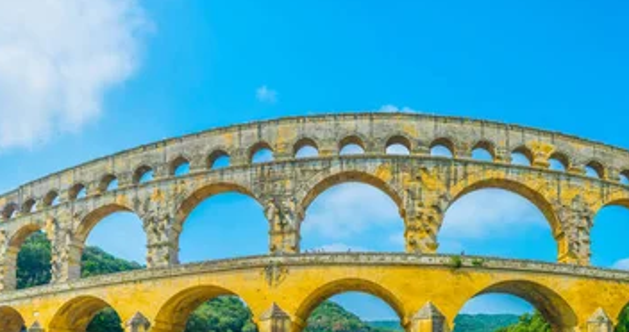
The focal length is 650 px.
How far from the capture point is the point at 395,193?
3438 cm

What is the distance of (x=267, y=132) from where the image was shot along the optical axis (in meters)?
38.5

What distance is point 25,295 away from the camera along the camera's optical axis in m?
38.7

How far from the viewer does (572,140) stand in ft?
125

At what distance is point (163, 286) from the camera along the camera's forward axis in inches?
1295

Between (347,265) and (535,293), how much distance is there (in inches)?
401

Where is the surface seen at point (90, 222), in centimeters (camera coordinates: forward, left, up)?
(4235, 1376, -354)

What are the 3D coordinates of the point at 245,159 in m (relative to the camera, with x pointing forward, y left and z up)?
(38.60, 3.90, 0.34)

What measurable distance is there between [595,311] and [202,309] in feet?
118

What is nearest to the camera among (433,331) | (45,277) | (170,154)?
(433,331)

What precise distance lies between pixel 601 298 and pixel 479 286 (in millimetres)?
7052

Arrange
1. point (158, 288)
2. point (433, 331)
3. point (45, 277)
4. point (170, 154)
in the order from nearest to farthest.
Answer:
1. point (433, 331)
2. point (158, 288)
3. point (170, 154)
4. point (45, 277)

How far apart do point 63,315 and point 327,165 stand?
654 inches

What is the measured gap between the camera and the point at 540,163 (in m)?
37.5

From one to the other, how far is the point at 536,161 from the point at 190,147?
2077 cm

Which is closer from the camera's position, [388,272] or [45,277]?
[388,272]

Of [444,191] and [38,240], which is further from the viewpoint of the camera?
[38,240]

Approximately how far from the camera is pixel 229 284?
31.2m

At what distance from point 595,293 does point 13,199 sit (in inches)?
1552

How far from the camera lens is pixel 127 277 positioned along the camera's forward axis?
34.0 metres

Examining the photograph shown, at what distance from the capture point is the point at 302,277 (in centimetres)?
3017

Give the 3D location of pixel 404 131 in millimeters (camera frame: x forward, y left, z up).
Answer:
(37403, -5244, 2018)
